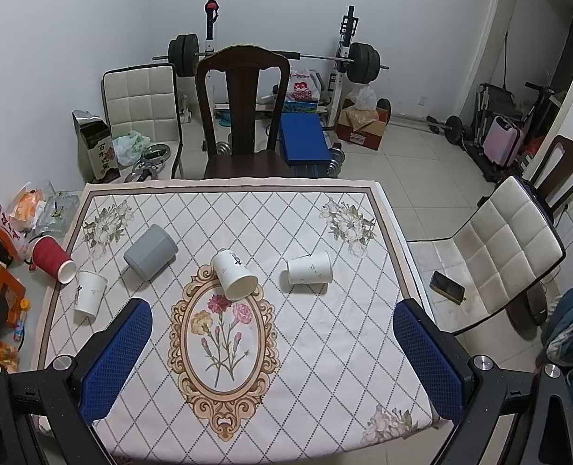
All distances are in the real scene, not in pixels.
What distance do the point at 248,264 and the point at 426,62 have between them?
2627 mm

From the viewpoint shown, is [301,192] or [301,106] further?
[301,106]

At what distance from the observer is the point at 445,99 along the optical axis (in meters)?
2.470

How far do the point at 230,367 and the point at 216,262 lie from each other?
21.9 centimetres

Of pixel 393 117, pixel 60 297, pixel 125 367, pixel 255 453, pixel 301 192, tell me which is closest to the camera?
pixel 125 367

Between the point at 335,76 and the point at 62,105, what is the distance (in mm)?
1931

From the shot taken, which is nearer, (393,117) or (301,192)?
(301,192)

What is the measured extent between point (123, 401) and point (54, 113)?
3.424 ft

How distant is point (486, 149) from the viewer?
228.1cm

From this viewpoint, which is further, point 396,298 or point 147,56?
point 147,56

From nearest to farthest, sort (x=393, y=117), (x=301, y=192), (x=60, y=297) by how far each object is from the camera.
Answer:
1. (x=60, y=297)
2. (x=301, y=192)
3. (x=393, y=117)

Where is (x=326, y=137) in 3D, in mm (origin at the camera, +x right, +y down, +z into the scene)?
(333, -774, 2258)

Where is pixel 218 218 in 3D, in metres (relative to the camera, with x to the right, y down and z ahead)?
(-0.173, -0.035, 0.715)

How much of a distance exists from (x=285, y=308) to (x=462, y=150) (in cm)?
290.2

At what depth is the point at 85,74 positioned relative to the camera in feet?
3.070

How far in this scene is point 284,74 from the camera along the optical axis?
3.817 feet

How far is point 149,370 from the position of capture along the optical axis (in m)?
0.466

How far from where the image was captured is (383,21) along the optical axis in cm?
180.0

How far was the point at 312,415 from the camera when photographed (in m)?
0.455

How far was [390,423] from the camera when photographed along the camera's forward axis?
17.57 inches

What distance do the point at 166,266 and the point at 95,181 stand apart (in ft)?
2.970

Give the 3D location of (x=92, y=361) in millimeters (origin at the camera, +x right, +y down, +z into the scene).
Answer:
(-59, 41, 67)

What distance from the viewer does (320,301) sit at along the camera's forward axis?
1.985ft
